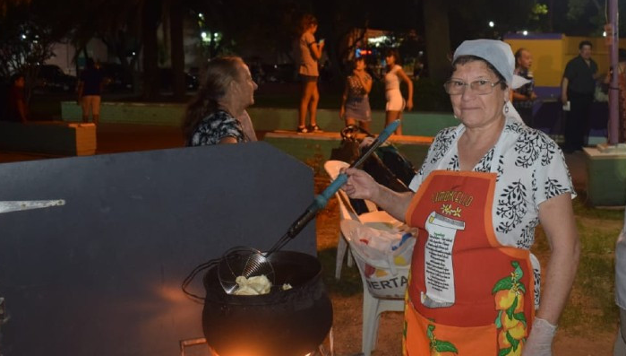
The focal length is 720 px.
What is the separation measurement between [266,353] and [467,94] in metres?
1.18

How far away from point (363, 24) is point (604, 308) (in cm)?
2911

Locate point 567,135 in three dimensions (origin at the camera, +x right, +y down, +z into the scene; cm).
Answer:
(462, -77, 1321)

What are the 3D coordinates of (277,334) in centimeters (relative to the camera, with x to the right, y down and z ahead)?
(-13, 57, 263)

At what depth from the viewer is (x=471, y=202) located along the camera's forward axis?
2401mm

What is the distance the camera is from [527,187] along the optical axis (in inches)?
93.7

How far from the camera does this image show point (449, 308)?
246 cm

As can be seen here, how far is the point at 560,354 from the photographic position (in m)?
4.86

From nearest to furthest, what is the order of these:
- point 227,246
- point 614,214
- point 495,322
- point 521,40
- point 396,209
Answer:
point 495,322 < point 396,209 < point 227,246 < point 614,214 < point 521,40

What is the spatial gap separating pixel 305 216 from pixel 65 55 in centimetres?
6630

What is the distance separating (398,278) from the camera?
14.0ft

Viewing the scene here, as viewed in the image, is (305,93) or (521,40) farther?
(521,40)

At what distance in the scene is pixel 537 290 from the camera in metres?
2.55

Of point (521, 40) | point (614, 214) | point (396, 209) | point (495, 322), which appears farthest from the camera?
point (521, 40)

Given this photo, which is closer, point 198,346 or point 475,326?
point 475,326

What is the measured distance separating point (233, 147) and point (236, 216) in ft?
1.11

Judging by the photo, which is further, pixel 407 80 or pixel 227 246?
pixel 407 80

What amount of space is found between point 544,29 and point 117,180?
54591 millimetres

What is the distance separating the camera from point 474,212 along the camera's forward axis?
2386 mm

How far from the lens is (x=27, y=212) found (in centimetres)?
297

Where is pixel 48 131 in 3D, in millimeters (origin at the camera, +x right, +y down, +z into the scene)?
(-5216, -919, 14284)

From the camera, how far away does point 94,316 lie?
126 inches

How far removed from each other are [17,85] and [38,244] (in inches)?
563
